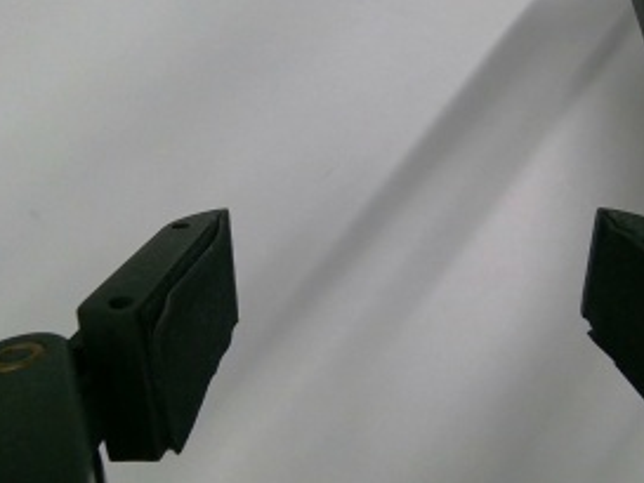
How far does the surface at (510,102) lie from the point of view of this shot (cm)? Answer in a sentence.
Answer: The surface at (510,102) appears at a camera distance of 22.1 centimetres.
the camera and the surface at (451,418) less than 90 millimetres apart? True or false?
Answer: false
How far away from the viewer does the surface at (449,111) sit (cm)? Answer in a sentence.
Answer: The camera is separated from the surface at (449,111) by 21.8 centimetres.
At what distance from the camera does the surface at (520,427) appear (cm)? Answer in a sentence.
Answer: From where the picture was taken, the surface at (520,427) is about 20.8 centimetres away.
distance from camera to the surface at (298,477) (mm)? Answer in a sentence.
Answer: The surface at (298,477) has a depth from the camera of 201 millimetres.
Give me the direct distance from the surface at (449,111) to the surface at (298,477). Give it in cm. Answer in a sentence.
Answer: The vector from the surface at (449,111) to the surface at (298,477) has a length of 16.3 centimetres.
